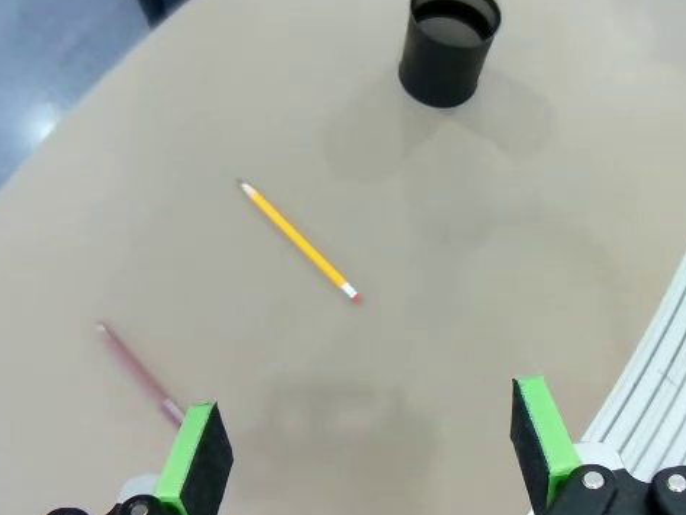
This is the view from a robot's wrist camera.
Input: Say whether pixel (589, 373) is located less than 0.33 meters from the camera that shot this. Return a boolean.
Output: False
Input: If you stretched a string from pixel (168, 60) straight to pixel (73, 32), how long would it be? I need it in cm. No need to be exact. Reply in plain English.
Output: The estimated distance from pixel (73, 32) to pixel (168, 60) is 155 centimeters.
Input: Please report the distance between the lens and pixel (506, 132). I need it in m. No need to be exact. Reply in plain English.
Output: The estimated depth of pixel (506, 132) from the camera is 0.49 meters.
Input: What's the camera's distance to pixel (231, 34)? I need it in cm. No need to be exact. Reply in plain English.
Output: In camera coordinates, pixel (231, 34) has a depth of 53 centimeters.
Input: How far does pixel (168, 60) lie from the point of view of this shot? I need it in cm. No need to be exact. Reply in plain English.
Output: The depth of pixel (168, 60) is 52 centimeters.
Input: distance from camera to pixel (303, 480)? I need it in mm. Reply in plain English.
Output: In this image, the depth of pixel (303, 480) is roughly 412 millimeters.
